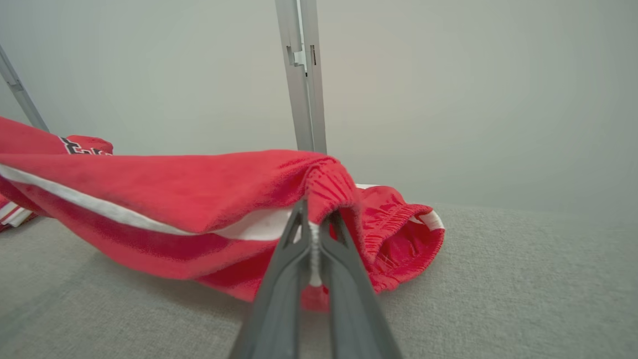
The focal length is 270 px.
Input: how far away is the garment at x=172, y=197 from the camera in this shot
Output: 139 millimeters
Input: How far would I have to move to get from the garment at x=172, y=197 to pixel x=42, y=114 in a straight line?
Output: 1195 millimeters
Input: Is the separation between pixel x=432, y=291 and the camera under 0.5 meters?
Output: yes
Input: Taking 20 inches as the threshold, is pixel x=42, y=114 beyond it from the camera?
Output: yes
